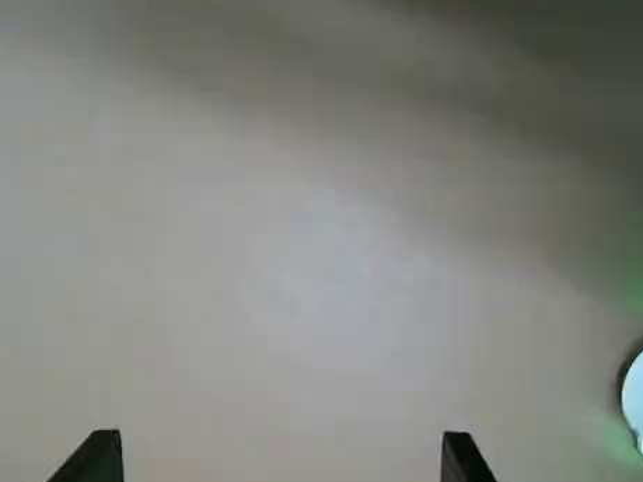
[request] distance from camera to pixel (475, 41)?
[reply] 0.54 m
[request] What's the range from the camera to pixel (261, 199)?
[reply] 0.54 m
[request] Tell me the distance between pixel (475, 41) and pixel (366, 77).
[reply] 0.11 m
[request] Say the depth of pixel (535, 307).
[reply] 0.60 m
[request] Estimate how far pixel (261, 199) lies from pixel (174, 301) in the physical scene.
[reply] 0.14 m
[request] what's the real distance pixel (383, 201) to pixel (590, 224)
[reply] 0.23 m
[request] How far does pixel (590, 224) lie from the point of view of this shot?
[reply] 0.59 m
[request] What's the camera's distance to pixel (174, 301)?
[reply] 0.55 m
